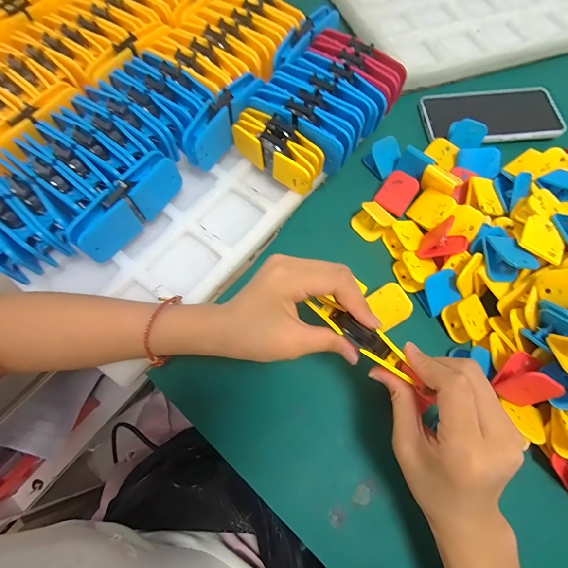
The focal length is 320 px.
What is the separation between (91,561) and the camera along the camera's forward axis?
212 millimetres

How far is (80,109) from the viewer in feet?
1.087

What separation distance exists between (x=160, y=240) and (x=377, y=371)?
23.6 cm

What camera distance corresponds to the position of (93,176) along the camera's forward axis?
0.300 m

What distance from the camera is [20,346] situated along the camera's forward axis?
9.30 inches

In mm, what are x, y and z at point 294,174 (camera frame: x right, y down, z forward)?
(10, -108, 321)

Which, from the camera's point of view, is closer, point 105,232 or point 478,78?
point 105,232

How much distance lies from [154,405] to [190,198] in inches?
12.42

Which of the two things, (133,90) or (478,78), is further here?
(478,78)

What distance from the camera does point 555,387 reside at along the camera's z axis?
0.817 feet

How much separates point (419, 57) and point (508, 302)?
34.7 cm

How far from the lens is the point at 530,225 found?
11.69 inches

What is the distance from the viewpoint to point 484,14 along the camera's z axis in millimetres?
475

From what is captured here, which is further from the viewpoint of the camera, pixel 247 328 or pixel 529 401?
pixel 529 401

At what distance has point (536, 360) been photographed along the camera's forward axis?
0.274 meters

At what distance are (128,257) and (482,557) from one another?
0.355 m

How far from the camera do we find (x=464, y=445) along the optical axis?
17.5 cm

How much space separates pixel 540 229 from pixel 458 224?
6.7cm

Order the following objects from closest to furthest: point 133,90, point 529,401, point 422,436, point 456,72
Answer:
point 422,436 → point 529,401 → point 133,90 → point 456,72

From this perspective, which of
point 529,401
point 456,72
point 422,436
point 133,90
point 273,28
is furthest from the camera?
point 456,72

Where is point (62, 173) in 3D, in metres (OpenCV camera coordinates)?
(-0.203, -0.101, 0.295)

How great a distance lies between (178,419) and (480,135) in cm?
53.5

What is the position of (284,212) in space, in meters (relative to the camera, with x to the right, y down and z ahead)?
(0.001, -0.074, 0.335)
